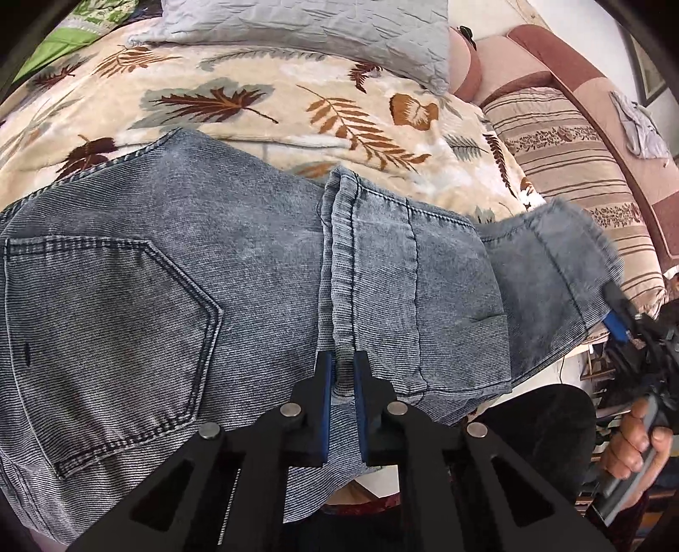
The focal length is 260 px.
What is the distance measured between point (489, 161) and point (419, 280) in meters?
0.437

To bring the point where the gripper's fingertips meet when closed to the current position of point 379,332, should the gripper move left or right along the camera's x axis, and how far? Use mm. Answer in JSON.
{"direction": "right", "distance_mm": 24}

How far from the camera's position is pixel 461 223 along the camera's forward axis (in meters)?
0.221

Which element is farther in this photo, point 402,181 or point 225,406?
point 402,181

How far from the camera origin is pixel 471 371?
0.161m

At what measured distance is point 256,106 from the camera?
0.207 metres

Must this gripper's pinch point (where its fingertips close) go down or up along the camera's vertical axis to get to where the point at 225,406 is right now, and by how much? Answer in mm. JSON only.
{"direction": "down", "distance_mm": 22}

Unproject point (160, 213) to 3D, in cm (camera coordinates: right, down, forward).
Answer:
(-10.2, -4.5, 11.9)

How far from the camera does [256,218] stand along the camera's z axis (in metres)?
0.144

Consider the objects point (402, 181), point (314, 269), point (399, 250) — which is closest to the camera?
point (314, 269)

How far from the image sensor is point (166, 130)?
0.149m

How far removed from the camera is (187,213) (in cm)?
12.4

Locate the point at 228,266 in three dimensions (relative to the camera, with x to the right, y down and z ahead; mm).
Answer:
(-59, -14, 130)

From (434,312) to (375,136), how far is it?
22.5 centimetres

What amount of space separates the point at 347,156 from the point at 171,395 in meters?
0.235

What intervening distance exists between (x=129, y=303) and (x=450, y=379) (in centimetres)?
19.5

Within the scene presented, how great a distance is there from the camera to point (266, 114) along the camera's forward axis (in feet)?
0.683

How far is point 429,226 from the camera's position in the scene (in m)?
0.200

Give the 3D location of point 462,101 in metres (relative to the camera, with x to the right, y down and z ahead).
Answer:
(0.364, -0.558, 0.546)

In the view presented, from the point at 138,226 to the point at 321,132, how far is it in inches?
7.76

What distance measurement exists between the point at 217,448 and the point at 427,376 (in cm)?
13.0

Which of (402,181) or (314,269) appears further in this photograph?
(402,181)

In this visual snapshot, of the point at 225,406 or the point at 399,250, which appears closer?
the point at 225,406

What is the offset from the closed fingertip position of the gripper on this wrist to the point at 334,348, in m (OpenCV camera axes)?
(-0.002, -0.004, 0.012)

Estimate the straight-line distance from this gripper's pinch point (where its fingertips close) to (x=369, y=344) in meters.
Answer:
0.024

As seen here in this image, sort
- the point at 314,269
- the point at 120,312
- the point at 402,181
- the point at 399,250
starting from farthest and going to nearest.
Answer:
the point at 402,181, the point at 399,250, the point at 314,269, the point at 120,312

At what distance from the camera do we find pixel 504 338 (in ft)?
0.585
